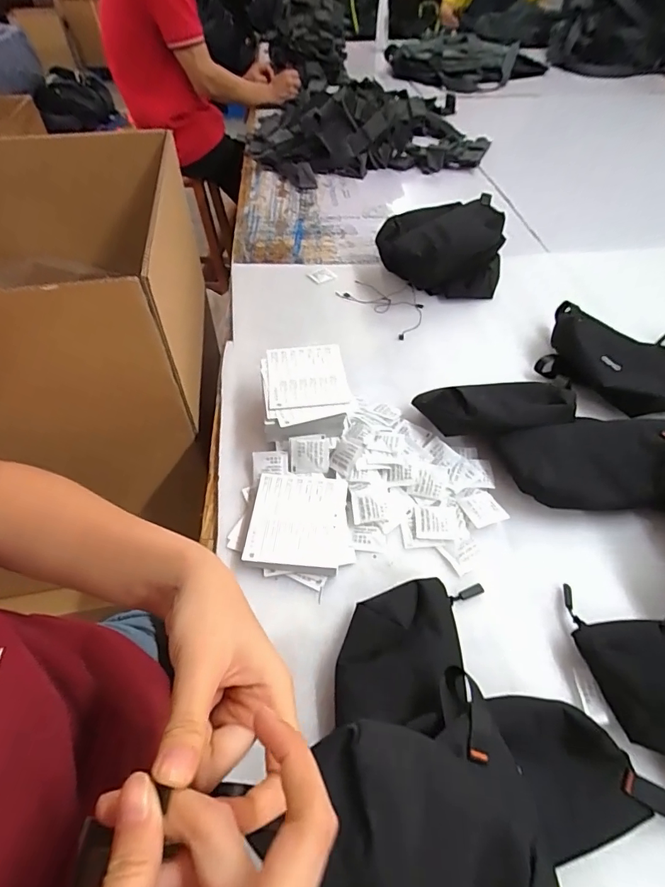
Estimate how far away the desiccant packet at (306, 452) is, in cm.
50.4
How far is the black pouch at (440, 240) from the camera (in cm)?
77.2
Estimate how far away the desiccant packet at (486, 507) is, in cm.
46.9
